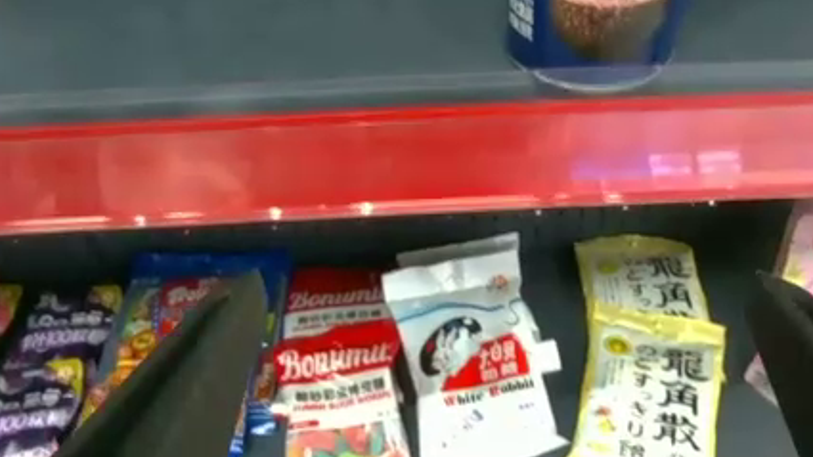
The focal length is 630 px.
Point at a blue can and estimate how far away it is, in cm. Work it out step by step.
Position in the image: (597, 16)
Opposite edges: (505, 31), (678, 31)
Apparent span = 678 - 505 = 173 px
Real span ~ 6.2 cm
Distance from the camera = focal length * real span / apparent span = 630 * 6.2 / 173 = 22.6 cm
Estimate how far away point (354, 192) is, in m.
0.243
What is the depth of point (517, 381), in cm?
59.8
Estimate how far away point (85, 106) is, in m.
0.233
